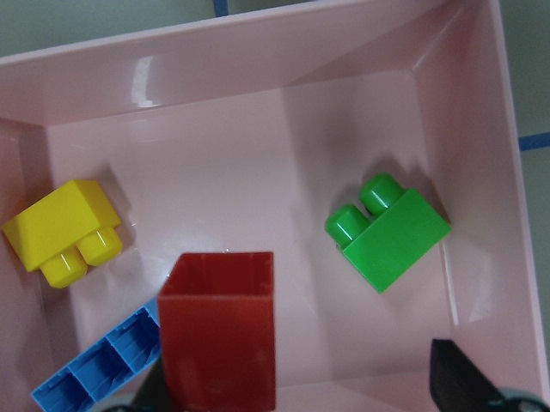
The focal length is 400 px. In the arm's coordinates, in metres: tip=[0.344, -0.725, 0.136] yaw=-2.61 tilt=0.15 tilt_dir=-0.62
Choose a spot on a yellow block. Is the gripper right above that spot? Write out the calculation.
Yellow block: pixel (65, 232)
Where the gripper would land: (305, 292)
Error right in the picture ≈ -0.161 m
Error up in the picture ≈ 0.048 m
Picture right, in the arm's axes = (cos(yaw), sin(yaw)) = (cos(-2.61), sin(-2.61)) = (-0.862, -0.507)
Picture up, in the arm's axes = (-sin(yaw), cos(yaw)) = (0.507, -0.862)
Move = error right × picture right + error up × picture up = -0.161 × (-0.862, -0.507) + 0.048 × (0.507, -0.862) = (0.163, 0.040) m
Target = tip + move = (0.344, -0.725) + (0.163, 0.040) = (0.507, -0.685) m
Distance to move = √(0.163² + 0.040²) = 0.168 m
Lined up (within 0.02 m)? 0.168 ≥ 0.02, so no
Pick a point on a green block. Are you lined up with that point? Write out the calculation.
Green block: pixel (382, 244)
Where the gripper would land: (305, 292)
Error right in the picture ≈ 0.052 m
Error up in the picture ≈ 0.037 m
Picture right, in the arm's axes = (cos(yaw), sin(yaw)) = (cos(-2.61), sin(-2.61)) = (-0.862, -0.507)
Picture up, in the arm's axes = (-sin(yaw), cos(yaw)) = (0.507, -0.862)
Move = error right × picture right + error up × picture up = 0.052 × (-0.862, -0.507) + 0.037 × (0.507, -0.862) = (-0.026, -0.058) m
Target = tip + move = (0.344, -0.725) + (-0.026, -0.058) = (0.318, -0.783) m
Distance to move = √((-0.026)² + (-0.058)²) = 0.064 m
Lined up (within 0.02 m)? 0.064 ≥ 0.02, so no
